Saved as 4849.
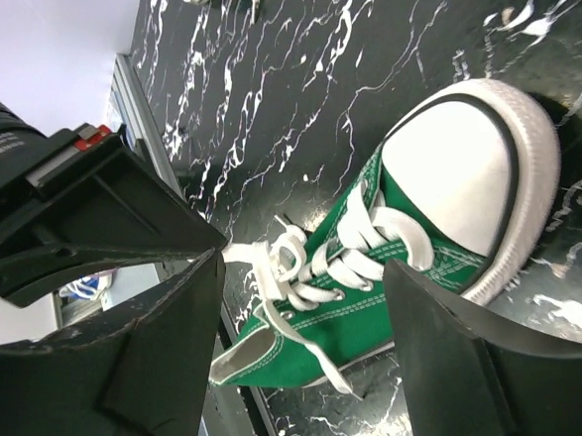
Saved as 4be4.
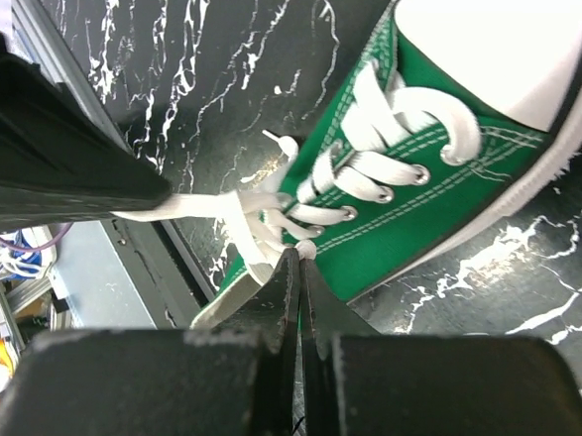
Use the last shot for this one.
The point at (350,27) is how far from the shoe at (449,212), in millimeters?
113 millimetres.
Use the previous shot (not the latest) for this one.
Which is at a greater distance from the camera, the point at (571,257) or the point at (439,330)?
The point at (571,257).
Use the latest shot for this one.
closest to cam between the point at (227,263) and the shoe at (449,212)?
The shoe at (449,212).
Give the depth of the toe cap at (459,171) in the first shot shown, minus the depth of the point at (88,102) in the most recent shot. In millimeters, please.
-328 millimetres.
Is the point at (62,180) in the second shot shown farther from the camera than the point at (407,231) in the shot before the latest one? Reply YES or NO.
NO.
